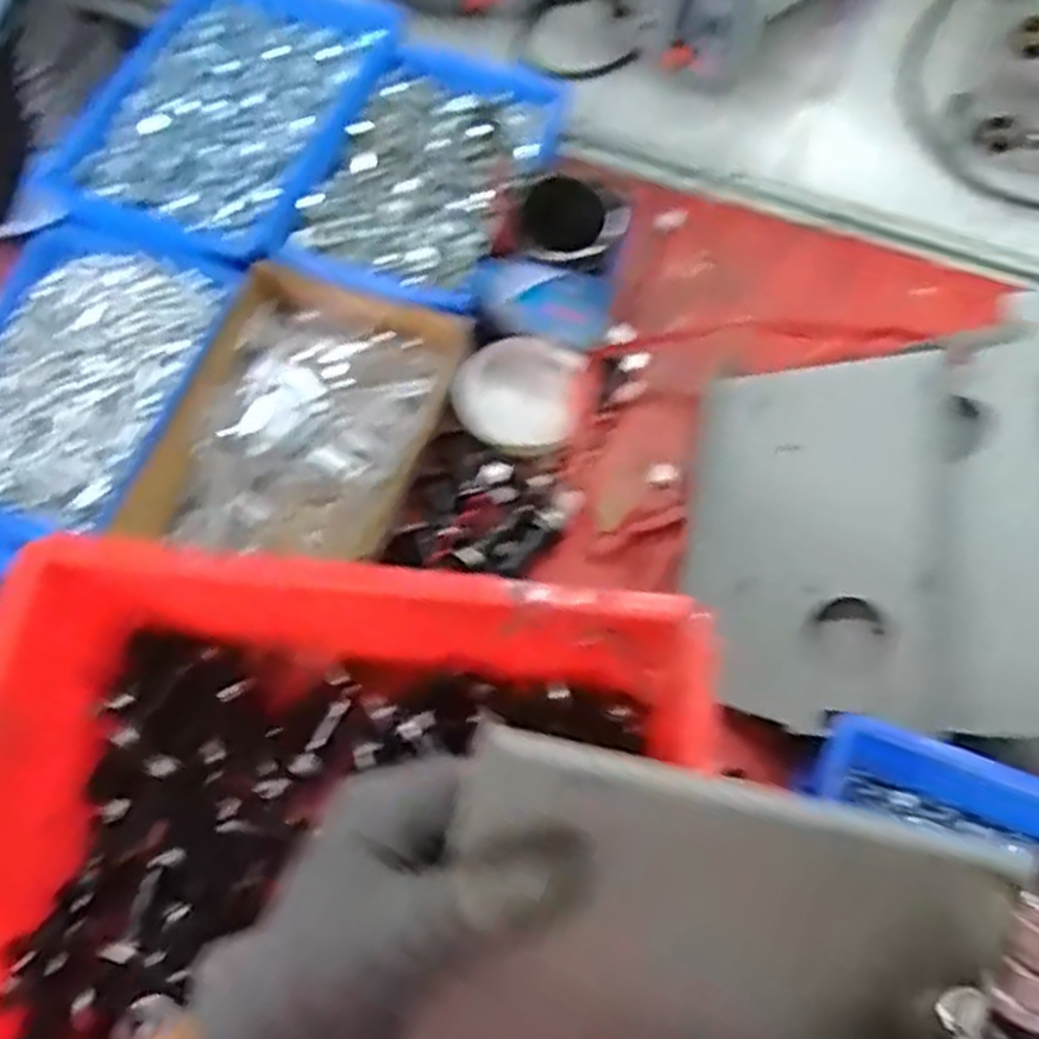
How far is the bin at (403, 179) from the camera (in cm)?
79.0
